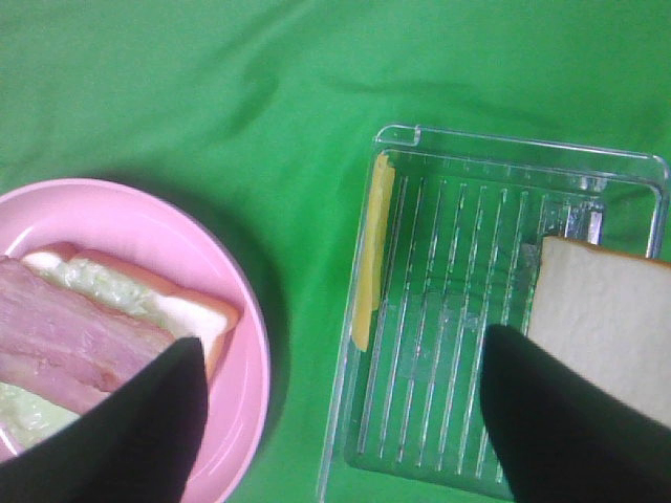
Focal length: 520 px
**Question:** Once the photo is flipped left to right, which side of the frame holds the plate at (115, 219), right or left?
**Answer:** Right

**Question:** Would the bread at (602, 301) be in the half of this photo touching the neighbouring image if the neighbour went on the left?
**Answer:** No

